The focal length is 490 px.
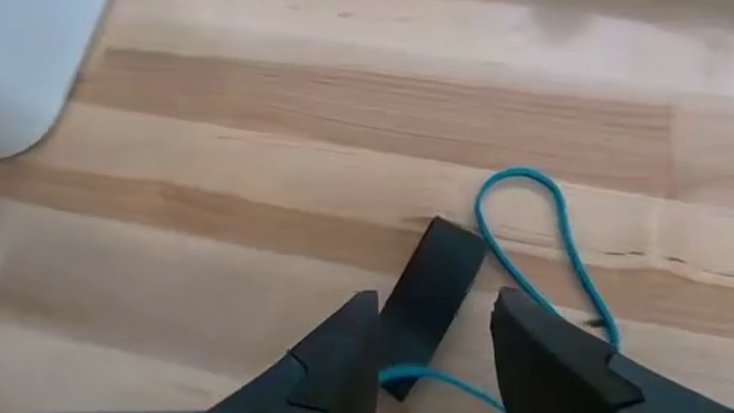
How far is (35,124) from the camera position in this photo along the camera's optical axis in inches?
7.54

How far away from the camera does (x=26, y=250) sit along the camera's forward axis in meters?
0.185

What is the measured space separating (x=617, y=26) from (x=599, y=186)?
0.068 metres

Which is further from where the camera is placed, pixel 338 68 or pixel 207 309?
pixel 338 68

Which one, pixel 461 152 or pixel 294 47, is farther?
pixel 294 47

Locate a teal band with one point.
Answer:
[529, 249]

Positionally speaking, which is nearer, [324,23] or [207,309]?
[207,309]

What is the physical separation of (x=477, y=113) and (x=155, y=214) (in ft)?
0.407

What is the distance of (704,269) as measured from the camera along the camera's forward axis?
0.153 m

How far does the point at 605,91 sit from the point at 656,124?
0.071 feet

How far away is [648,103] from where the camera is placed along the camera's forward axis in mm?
174

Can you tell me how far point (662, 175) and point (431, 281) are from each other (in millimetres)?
90

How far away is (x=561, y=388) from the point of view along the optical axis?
6.7 cm

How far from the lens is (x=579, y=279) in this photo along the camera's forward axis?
0.516 feet

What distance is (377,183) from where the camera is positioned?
17.7 cm

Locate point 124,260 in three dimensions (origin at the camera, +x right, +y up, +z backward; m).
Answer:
(-0.087, -0.019, -0.179)

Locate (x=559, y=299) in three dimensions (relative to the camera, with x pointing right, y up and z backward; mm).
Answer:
(63, -30, -156)

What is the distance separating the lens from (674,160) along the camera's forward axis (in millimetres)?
166

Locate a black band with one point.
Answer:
(430, 302)
